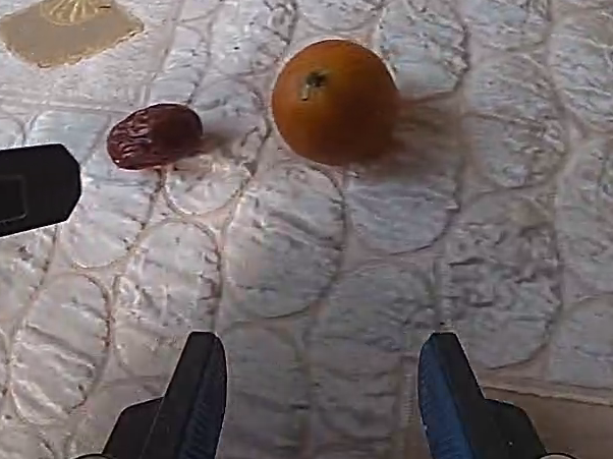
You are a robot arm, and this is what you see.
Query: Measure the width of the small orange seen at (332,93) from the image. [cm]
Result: 3cm
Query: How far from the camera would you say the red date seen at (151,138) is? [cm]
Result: 17cm
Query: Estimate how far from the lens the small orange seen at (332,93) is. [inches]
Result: 6in
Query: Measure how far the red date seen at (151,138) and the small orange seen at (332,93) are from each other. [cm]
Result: 6cm
